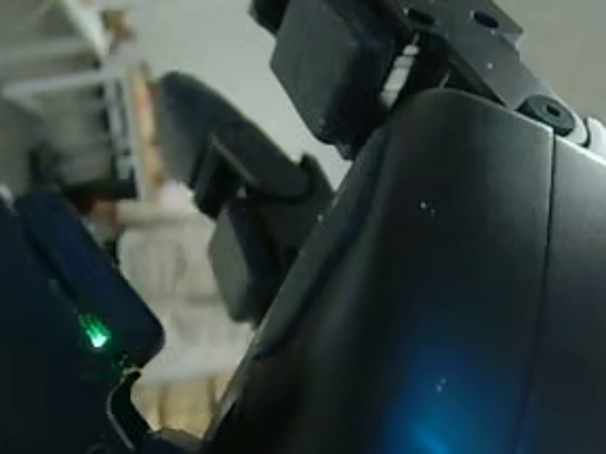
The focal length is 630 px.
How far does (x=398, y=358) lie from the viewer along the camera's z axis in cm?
5.8

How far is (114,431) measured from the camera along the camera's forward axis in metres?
0.067

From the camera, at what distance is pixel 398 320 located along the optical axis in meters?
0.059

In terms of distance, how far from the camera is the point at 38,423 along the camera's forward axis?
6.6 centimetres

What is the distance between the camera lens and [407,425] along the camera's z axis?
0.183 ft
